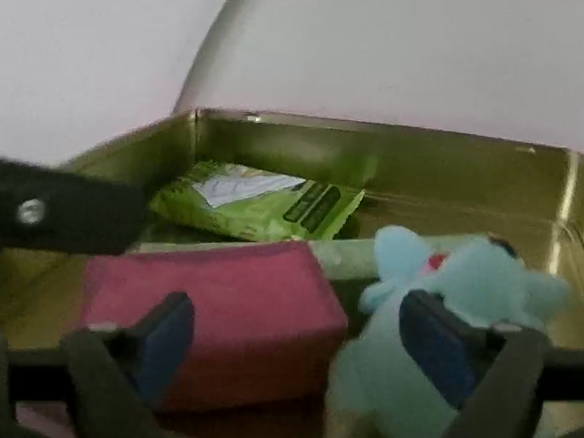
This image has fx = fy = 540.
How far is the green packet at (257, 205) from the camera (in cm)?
38.3
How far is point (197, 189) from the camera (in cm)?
36.5
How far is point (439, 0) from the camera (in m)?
0.396
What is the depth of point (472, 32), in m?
0.407
